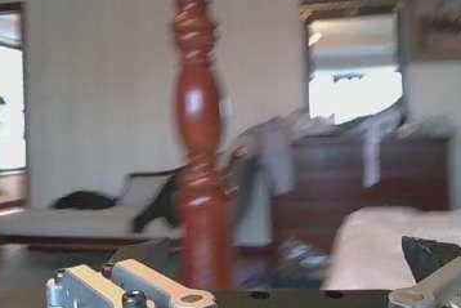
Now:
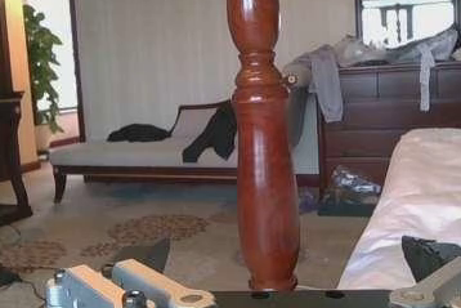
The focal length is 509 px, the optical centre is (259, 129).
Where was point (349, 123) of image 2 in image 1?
[299, 194]
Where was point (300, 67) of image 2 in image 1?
[250, 140]
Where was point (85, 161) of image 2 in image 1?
[27, 230]
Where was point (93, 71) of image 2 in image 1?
[40, 135]
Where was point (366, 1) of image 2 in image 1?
[317, 72]
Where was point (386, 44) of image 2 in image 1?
[334, 119]
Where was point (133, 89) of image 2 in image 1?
[81, 155]
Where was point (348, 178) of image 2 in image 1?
[297, 250]
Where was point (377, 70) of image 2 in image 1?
[326, 143]
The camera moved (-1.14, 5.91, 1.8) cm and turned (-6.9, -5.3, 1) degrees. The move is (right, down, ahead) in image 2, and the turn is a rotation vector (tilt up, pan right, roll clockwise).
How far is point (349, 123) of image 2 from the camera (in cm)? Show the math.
Match in image 1: (299, 194)
Lens distortion: small
With the camera's turn undone = (299, 194) rotated by (6.9, 5.3, -1) degrees = (347, 132)
Shift in y = 132 - 123 = 9 px, too small to triangulate
Estimated depth ≈ 326.8 cm
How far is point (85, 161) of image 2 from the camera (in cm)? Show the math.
Match in image 1: (27, 230)
Lens distortion: small
With the camera's turn undone = (27, 230) rotated by (6.9, 5.3, -1) degrees = (86, 168)
Shift in y = 168 - 161 = 7 px, too small to triangulate
Estimated depth ≈ 359.0 cm
